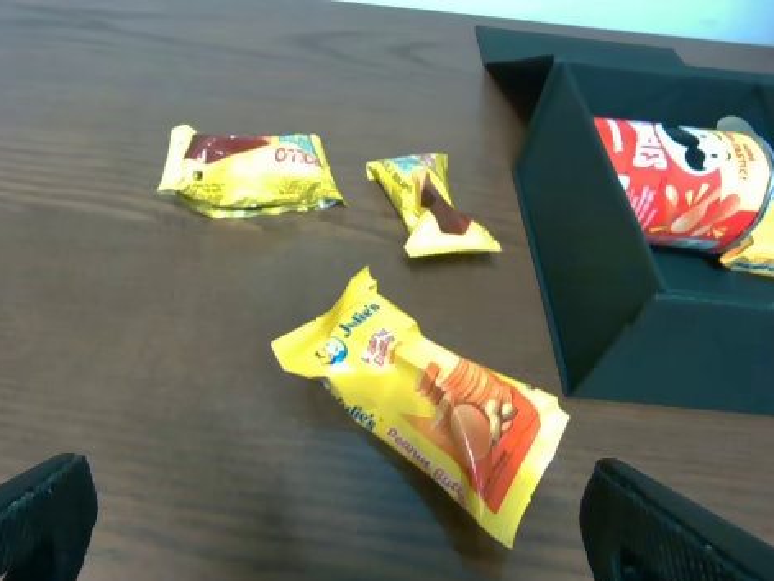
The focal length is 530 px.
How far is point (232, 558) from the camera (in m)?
0.197
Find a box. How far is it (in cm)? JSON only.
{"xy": [682, 333], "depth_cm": 20.8}
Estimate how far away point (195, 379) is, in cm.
24.5
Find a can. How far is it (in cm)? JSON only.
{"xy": [697, 173], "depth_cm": 27.1}
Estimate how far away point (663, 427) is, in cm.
24.7
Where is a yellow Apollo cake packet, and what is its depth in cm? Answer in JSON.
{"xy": [235, 174], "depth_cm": 29.9}
